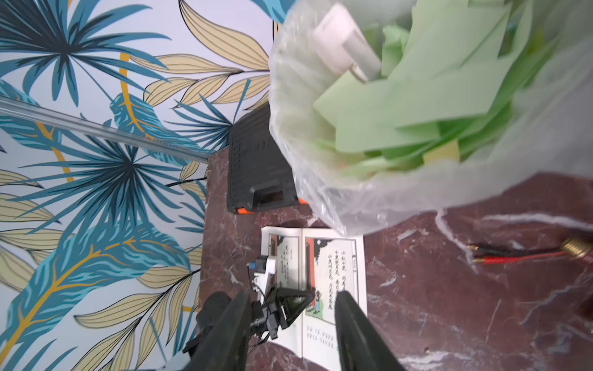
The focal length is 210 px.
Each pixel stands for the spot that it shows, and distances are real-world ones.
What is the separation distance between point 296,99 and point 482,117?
0.154m

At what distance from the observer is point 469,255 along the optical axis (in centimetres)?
31.1

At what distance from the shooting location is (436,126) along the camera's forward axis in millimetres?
156

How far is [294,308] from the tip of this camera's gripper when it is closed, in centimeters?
42.6

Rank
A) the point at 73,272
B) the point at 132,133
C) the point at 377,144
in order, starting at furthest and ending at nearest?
the point at 132,133, the point at 73,272, the point at 377,144

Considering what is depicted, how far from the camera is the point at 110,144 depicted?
73.0 cm

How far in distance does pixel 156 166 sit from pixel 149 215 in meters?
0.181

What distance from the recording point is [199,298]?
0.796m

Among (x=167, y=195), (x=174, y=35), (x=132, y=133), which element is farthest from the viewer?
(x=167, y=195)

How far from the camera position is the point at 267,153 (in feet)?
1.767

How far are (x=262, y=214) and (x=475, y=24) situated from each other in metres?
0.563

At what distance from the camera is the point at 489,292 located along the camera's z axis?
0.291 m

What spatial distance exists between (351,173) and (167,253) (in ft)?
2.860

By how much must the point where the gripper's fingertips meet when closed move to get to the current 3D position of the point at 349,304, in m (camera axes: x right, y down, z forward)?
(0.022, -0.005, -0.013)

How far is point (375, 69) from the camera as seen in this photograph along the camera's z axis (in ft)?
0.738

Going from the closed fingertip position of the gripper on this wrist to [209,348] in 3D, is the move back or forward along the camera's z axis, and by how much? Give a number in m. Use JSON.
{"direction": "back", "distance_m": 0.031}

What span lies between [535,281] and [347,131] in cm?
31.7

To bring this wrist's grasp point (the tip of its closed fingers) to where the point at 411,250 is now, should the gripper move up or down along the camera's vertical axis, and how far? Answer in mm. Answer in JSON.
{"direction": "down", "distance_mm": 60}

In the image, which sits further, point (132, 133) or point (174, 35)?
point (132, 133)

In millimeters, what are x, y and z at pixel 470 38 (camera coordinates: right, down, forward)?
(148, -111, 171)

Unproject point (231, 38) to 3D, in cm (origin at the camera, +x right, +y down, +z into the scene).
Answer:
(-12.5, -27.7, 43.1)

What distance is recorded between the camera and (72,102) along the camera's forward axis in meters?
0.593

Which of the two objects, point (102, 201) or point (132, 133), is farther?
point (132, 133)

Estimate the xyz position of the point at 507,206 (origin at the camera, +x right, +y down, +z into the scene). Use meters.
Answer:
(0.305, 0.032, 0.293)

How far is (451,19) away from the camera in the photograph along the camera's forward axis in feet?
0.622

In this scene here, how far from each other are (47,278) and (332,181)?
84.9 cm
